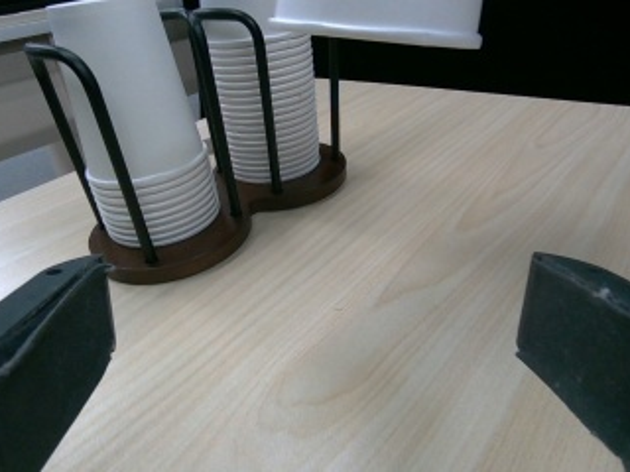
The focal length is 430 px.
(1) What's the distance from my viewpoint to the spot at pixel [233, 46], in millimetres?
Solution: 260 mm
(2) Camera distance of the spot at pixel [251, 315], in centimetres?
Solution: 21.5 cm
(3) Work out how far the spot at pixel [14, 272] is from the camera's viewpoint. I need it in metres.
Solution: 0.260 m
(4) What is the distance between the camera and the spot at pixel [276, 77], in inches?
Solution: 10.7 in
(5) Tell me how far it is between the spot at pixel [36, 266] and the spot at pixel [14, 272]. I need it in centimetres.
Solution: 1.3 cm
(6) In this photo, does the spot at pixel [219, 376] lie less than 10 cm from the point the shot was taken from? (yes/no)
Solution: No
